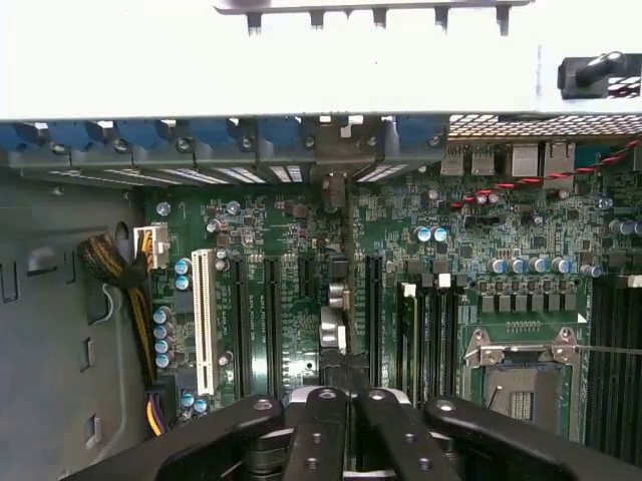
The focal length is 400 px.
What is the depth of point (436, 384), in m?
0.248
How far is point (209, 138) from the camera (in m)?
0.120
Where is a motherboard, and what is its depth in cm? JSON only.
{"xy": [453, 286], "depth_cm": 23.4}
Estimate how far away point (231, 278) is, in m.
0.238
